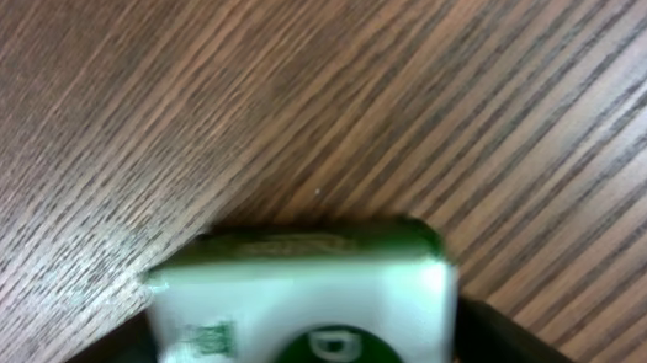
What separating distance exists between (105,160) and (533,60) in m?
0.100

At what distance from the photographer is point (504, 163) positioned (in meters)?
0.089

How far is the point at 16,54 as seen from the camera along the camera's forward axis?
0.301 feet

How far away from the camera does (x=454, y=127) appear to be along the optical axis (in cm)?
8.8

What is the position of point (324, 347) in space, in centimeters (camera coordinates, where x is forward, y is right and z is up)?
(7.2, 0.0, -3.0)

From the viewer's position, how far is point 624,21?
0.080 meters

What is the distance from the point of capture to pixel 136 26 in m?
0.088

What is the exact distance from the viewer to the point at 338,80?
0.287 ft

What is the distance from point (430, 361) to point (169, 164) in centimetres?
7.0

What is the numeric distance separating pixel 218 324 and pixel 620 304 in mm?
92

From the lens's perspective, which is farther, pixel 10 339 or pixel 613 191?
pixel 10 339

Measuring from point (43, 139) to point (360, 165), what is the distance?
0.076 m

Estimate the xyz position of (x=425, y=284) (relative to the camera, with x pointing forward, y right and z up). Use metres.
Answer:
(0.069, 0.018, -0.018)

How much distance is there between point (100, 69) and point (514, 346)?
0.103 meters

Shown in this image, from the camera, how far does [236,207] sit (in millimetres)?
96

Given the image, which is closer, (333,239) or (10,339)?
(333,239)

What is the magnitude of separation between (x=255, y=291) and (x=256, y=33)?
0.054 m

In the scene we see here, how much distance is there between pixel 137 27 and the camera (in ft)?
0.289

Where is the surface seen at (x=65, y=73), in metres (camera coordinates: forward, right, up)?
(0.092, -0.059, 0.025)

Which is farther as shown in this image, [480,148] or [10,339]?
[10,339]

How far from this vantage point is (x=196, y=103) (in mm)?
91
